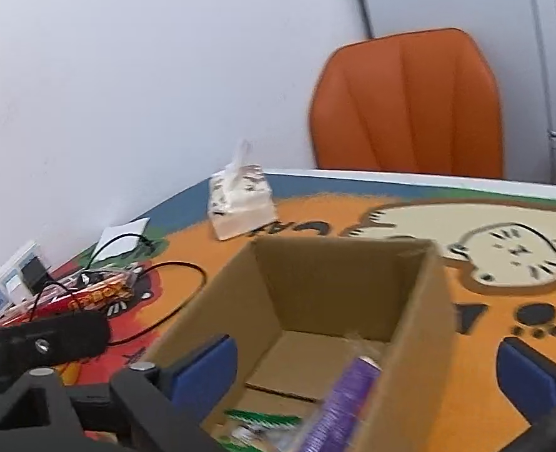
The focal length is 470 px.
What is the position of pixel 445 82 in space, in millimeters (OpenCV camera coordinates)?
(392, -347, 1034)

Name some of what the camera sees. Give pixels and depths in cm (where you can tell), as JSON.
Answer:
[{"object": "cardboard box", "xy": [326, 311], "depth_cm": 38.0}, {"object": "purple packet", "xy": [335, 411]}]

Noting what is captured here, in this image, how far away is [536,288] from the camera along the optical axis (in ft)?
1.195

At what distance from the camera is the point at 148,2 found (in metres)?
0.842

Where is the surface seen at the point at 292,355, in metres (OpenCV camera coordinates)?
(0.010, 0.109, 0.386)

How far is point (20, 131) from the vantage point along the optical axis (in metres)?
0.725

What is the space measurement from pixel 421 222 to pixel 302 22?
2.532ft

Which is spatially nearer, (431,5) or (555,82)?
(555,82)

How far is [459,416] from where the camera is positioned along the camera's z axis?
28.2 centimetres

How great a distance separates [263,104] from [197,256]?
0.543 m

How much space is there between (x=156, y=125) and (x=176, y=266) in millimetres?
385

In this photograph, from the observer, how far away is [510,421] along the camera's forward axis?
0.859ft

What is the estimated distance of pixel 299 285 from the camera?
1.243ft

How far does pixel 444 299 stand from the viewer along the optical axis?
29.2 centimetres

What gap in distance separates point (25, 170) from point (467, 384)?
76.4 centimetres

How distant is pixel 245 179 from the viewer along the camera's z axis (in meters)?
0.670

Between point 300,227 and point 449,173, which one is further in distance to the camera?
point 449,173

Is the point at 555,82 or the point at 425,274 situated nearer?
the point at 425,274
